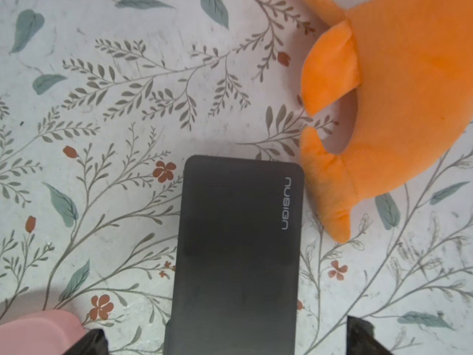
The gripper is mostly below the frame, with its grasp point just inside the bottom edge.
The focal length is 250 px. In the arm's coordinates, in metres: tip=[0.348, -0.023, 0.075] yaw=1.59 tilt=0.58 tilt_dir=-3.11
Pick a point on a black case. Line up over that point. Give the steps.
Black case: pixel (228, 351)
Where the gripper would land: (229, 310)
Offset right in the picture ≈ 0.000 m
Offset up in the picture ≈ -0.021 m
Picture right, in the arm's axes = (cos(yaw), sin(yaw)) = (cos(1.59), sin(1.59)) = (-0.019, 1.000)
Picture up, in the arm's axes = (-sin(yaw), cos(yaw)) = (-1.000, -0.019)
Move = offset right × picture right + offset up × picture up = 0.000 × (-0.019, 1.000) + (-0.021) × (-1.000, -0.019) = (0.021, 0.000) m
Target = tip + move = (0.348, -0.023) + (0.021, 0.000) = (0.369, -0.023) m
Distance to move = √(0.021² + 0.000²) = 0.021 m
Lined up already (within 0.02 m)? 0.021 ≥ 0.02, so no
